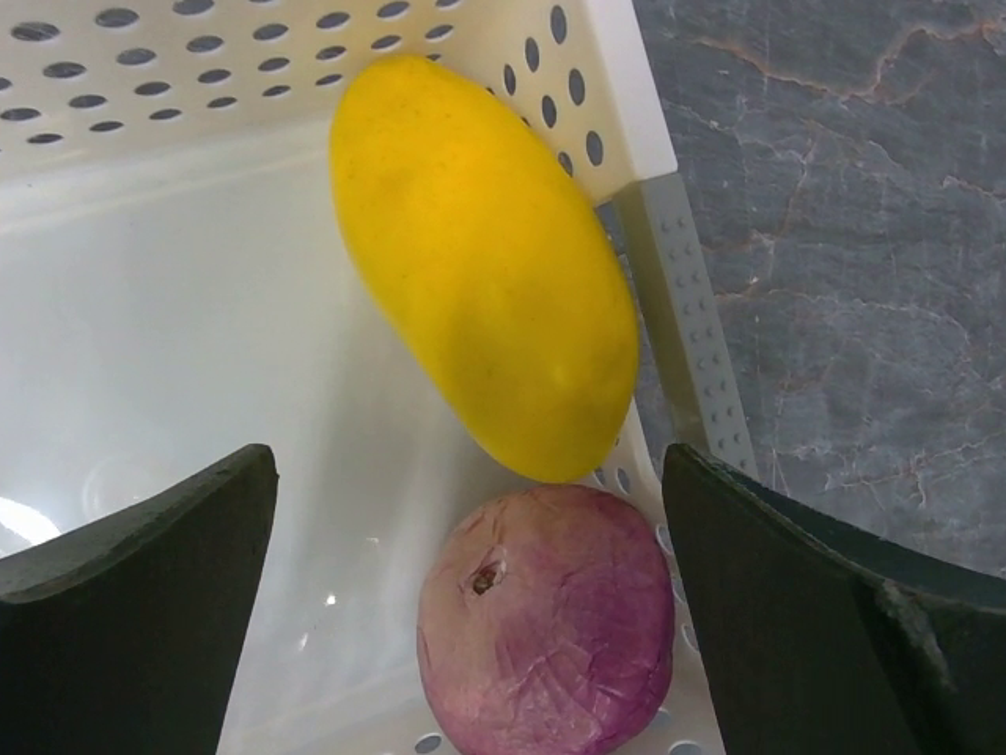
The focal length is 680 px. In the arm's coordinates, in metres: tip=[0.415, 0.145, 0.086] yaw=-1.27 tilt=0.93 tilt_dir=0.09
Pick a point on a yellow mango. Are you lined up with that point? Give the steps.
Yellow mango: pixel (489, 268)
Where the gripper would land if lowered vertically: (411, 434)
Error right in the image ≈ 0.002 m
Error up in the image ≈ 0.040 m
Image right, in the arm's axes = (cos(yaw), sin(yaw)) = (cos(-1.27), sin(-1.27)) = (0.296, -0.955)
Image up, in the arm's axes = (-sin(yaw), cos(yaw)) = (0.955, 0.296)
Move = error right * image right + error up * image up = 0.002 * (0.296, -0.955) + 0.040 * (0.955, 0.296) = (0.039, 0.010) m
Target = tip + move = (0.415, 0.145) + (0.039, 0.010) = (0.454, 0.155) m
Length of the move = sqrt(0.039^2 + 0.010^2) = 0.040 m
Lined up (within 0.02 m)? 0.040 >= 0.02, so no
